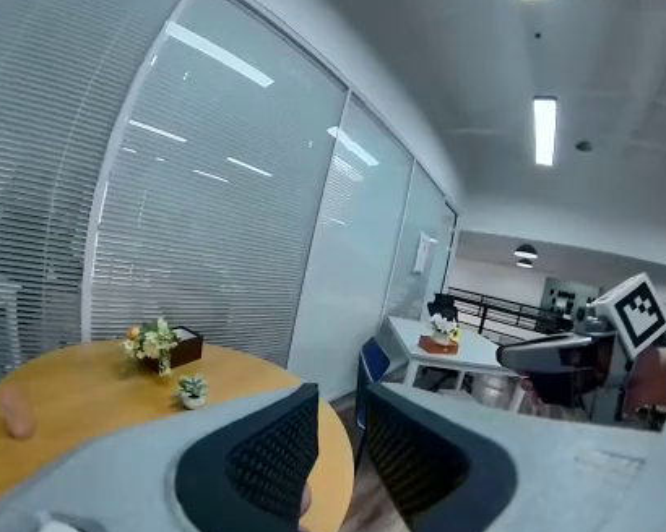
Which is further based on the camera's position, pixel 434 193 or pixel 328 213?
pixel 434 193

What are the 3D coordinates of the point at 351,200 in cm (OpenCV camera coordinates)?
(13.5, -48.6, 177.2)

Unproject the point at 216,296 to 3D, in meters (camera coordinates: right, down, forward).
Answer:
(-0.574, 0.148, 1.159)

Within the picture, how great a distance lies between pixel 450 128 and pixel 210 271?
334.7 cm

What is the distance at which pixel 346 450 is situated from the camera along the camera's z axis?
58.5 cm

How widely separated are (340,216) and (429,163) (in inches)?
69.80

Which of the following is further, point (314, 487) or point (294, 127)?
point (294, 127)

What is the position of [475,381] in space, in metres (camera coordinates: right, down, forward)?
(1.937, 1.612, 2.896)

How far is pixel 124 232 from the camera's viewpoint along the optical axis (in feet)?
2.63

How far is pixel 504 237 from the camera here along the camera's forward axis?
149.39 inches

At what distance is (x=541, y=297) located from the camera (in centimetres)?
427.1

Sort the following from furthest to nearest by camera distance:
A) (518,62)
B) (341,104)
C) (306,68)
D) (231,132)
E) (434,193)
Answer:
(434,193), (518,62), (341,104), (306,68), (231,132)

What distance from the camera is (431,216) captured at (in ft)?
9.95

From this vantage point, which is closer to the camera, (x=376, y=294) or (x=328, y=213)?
(x=328, y=213)

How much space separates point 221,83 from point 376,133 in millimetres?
1281

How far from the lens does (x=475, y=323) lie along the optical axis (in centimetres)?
431.1

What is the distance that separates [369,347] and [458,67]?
308.7cm

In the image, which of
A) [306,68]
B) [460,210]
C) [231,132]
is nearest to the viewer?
[231,132]

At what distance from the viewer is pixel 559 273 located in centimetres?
405.9

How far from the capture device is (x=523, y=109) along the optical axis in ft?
7.62

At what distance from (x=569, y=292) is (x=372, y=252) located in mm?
5019

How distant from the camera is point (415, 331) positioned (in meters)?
2.06

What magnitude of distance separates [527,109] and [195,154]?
12.054 ft
